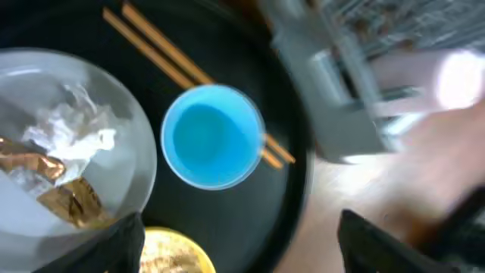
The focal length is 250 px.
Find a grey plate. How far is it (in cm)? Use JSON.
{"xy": [129, 99], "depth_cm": 25.7}
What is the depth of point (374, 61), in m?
0.313
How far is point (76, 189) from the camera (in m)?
0.243
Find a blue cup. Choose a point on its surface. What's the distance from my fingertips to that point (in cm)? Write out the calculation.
Where the fingertips would meet: at (240, 224), depth ~ 9.5 cm
Blue cup: at (213, 135), depth ~ 23.4 cm
Ahead = object depth - fingertip depth = 23.4 - 9.5 = 13.9 cm
Right of the fingertips ~ -2.7 cm
Down from the fingertips ~ -3.6 cm
Straight-line distance = sqrt(ahead**2 + right**2 + down**2) = sqrt(13.9**2 + (-2.7)**2 + (-3.6)**2) = 14.6 cm
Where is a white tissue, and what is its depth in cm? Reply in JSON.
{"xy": [72, 132], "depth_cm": 24.7}
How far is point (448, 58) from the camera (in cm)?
23.9
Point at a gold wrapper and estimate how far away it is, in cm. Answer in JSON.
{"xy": [45, 174], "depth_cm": 23.5}
